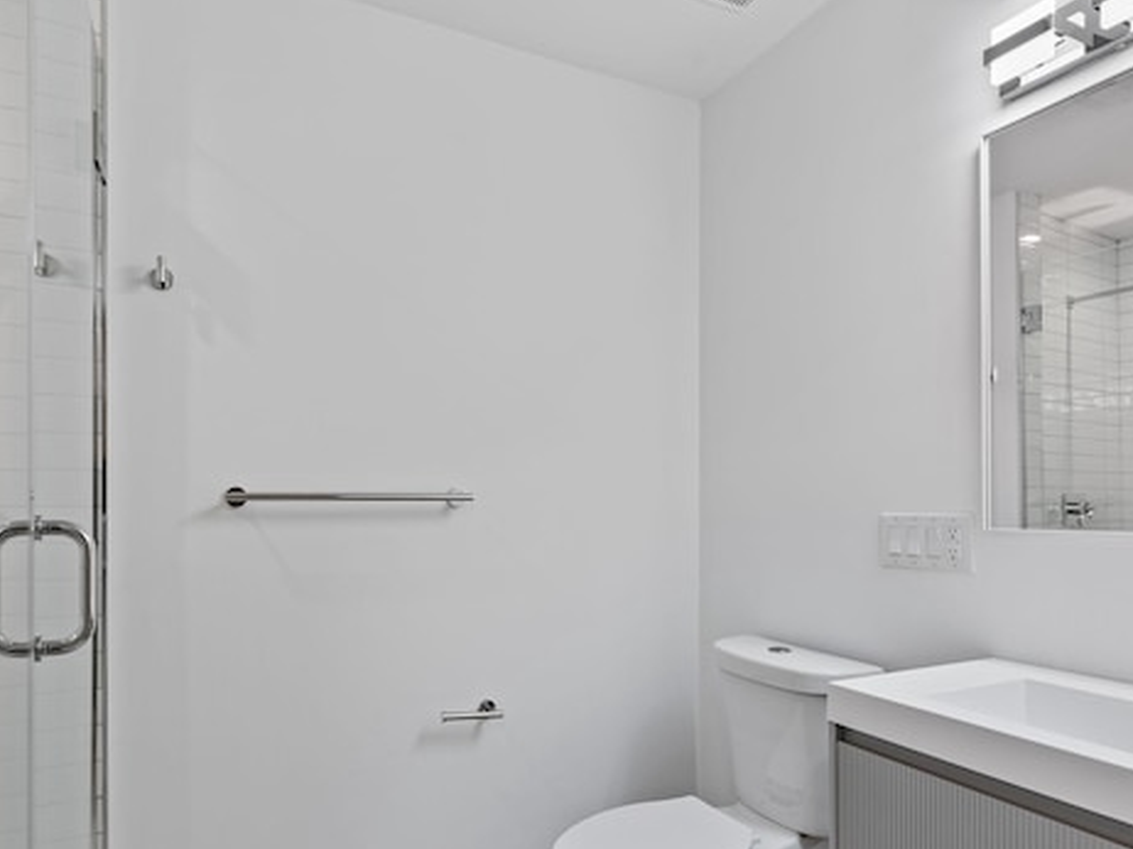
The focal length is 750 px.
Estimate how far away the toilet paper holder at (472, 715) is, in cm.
197.9
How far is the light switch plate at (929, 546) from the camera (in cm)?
162.1
